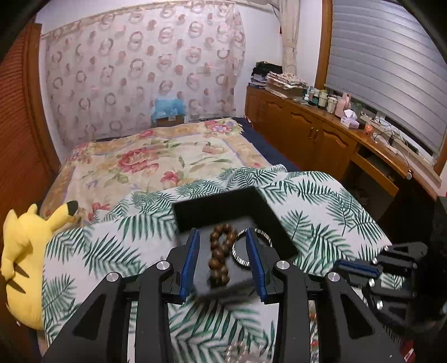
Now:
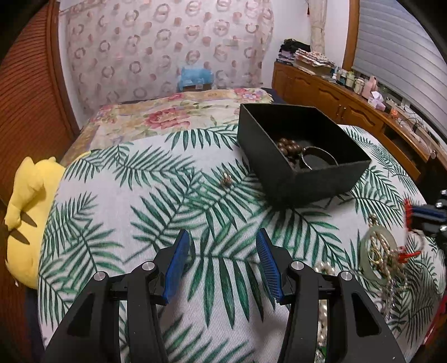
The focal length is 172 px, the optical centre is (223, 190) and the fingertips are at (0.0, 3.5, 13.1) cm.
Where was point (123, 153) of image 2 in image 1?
[87, 238]
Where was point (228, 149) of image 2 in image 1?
[168, 240]
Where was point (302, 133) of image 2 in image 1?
[243, 212]
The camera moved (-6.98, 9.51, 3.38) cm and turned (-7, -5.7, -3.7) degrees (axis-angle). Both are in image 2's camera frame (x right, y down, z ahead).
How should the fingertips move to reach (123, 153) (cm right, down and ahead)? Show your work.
In image 1: (87, 238)
Lens distortion: too large to triangulate
Estimated depth ≈ 21.8 cm
Right of the camera ≈ -14.7 cm
Down from the camera ≈ -5.4 cm
Offset = (right, down, depth) − fingertips = (-14.7, -5.4, 21.8) − (0.0, 3.5, 13.1) = (-14.7, -8.9, 8.7) cm
Is that point where the fingertips would close? no
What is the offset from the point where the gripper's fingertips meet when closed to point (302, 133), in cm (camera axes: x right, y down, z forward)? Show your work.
In image 1: (243, 212)
Lens distortion: too large to triangulate
Estimated depth ≈ 24.5 cm
Right of the camera ≈ 12.8 cm
Down from the camera ≈ -9.2 cm
Offset = (right, down, depth) − fingertips = (12.8, -9.2, 24.5) − (0.0, 3.5, 13.1) = (12.8, -12.7, 11.4) cm
Is that point where the fingertips would close? no
